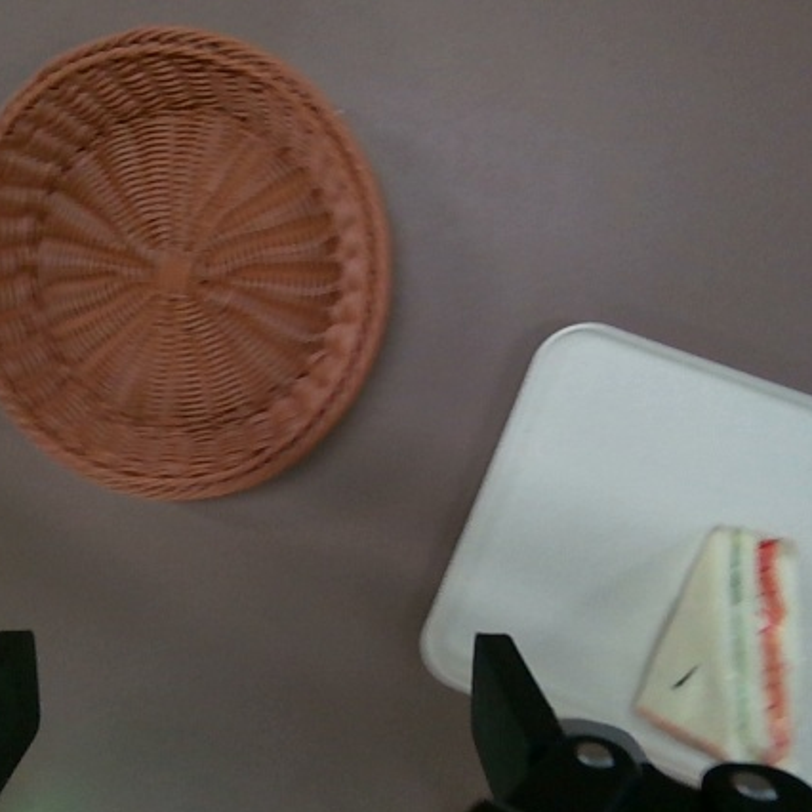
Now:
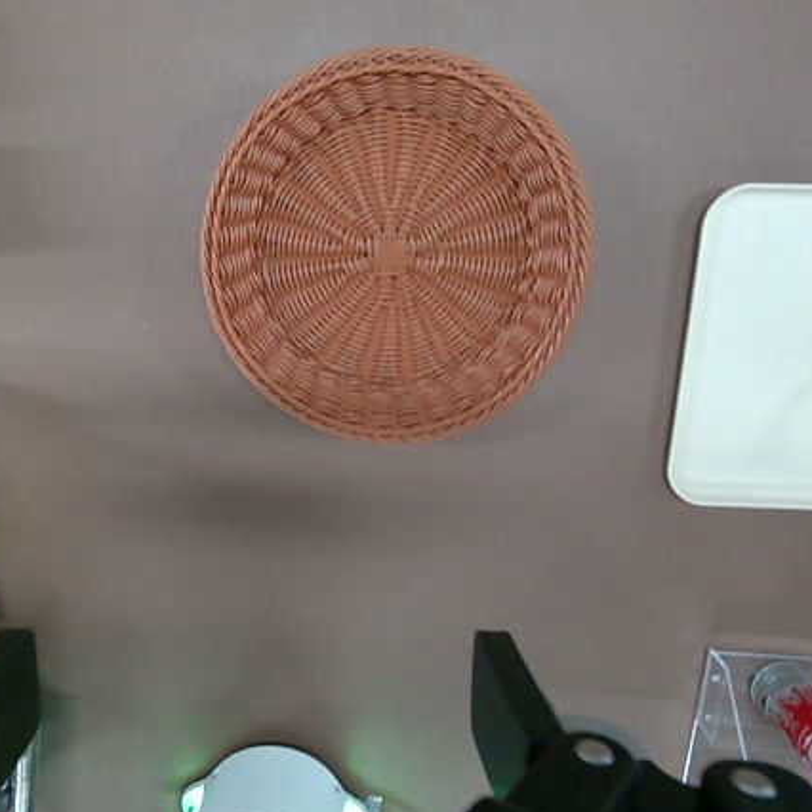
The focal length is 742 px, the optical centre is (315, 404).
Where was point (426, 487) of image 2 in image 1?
[156, 552]
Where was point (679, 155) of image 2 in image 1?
[533, 267]
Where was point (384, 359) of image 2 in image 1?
[145, 391]
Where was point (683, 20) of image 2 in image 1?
[575, 115]
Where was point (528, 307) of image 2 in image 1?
[308, 383]
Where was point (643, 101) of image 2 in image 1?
[507, 193]
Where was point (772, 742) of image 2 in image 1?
out of view
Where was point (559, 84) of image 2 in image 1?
[418, 144]
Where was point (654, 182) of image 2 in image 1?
[497, 289]
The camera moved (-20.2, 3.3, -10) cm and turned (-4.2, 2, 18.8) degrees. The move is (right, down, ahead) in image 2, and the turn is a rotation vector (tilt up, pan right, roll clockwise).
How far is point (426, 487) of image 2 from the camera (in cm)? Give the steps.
Same point in image 1: (156, 552)
Lens distortion: small
Without the rotation = (156, 552) rotated by (4.2, -2, -18.8) degrees = (179, 545)
Parallax in x = 179 - 426 = -247 px
Pixels from centre = 179 - 315 = -136 px
Depth = (focal length * move right - pixels from centre * move ahead) / parallax = (742 * (-20.2) - (-136) * (-10)) / (-247) = (-14988.4 - 1360) / (-247) = -16348.4 / (-247) = 66.2 cm
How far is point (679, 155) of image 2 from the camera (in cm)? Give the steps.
Same point in image 1: (533, 267)
Lens distortion: small
Without the rotation = (533, 267) rotated by (4.2, -2, -18.8) degrees = (444, 152)
Parallax in x = 444 - 679 = -235 px
Pixels from centre = 444 - 315 = 129 px
Depth = (focal length * move right - pixels from centre * move ahead) / parallax = (742 * (-20.2) - 129 * (-10)) / (-235) = (-14988.4 - (-1290)) / (-235) = -13698.4 / (-235) = 58.3 cm
